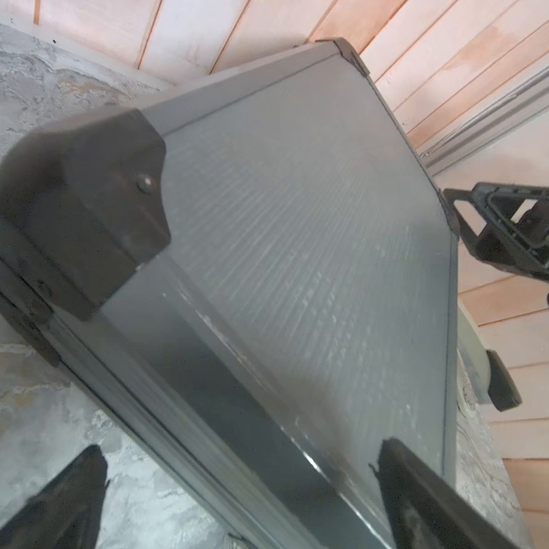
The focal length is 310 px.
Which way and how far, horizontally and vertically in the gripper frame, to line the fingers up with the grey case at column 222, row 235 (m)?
0.007 metres left, 0.055 metres up.
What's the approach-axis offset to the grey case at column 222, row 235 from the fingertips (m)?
0.032 metres forward.
